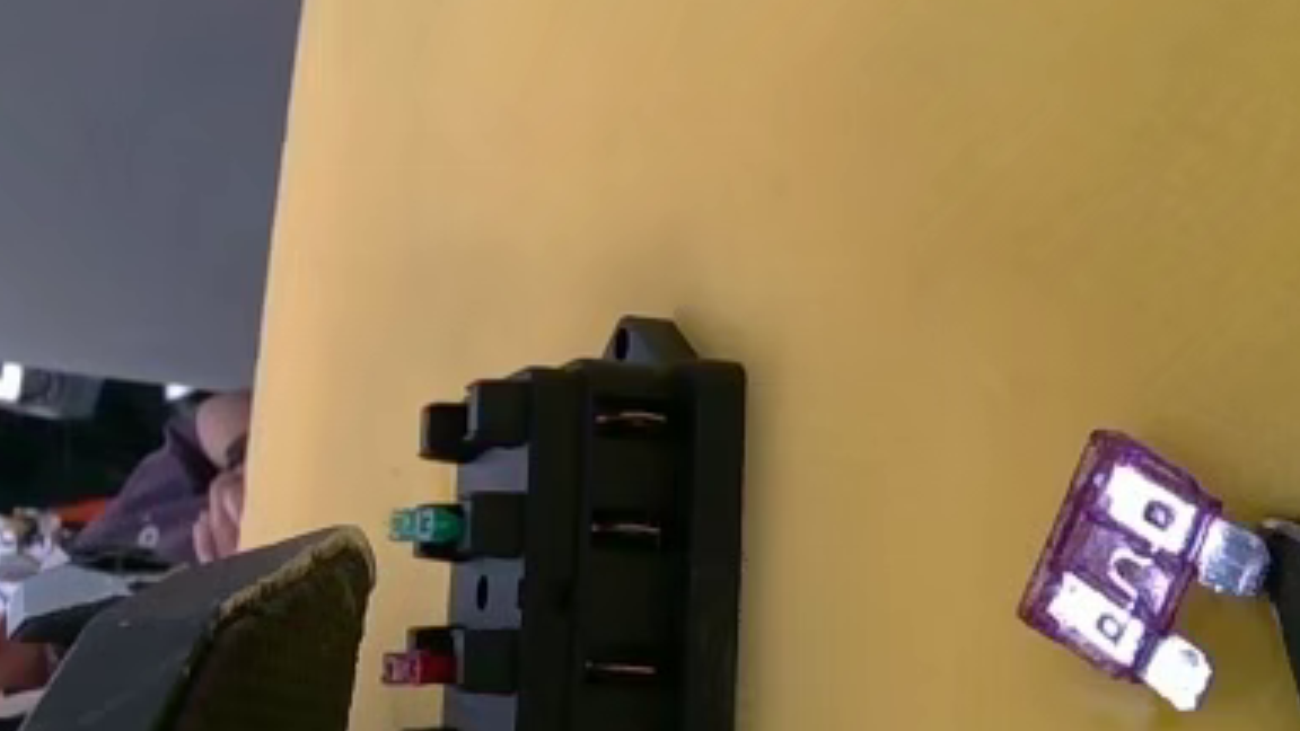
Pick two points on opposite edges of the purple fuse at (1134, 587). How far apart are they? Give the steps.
Actual size: about 1.7 cm
Opposite edges: (1093, 665), (1193, 480)
Apparent size = sqrt((1193 - 1093)^2 + (665 - 480)^2) = 210 px
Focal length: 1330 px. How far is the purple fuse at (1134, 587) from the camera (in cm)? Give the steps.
Depth = focal length * actual size / apparent size = 1330 * 1.7 / 210 = 10.8 cm
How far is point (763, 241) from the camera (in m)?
0.170
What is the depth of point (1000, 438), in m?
0.123
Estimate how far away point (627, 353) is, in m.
0.194
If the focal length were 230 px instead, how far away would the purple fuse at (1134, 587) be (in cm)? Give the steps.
Depth = focal length * actual size / apparent size = 230 * 1.7 / 210 = 1.9 cm
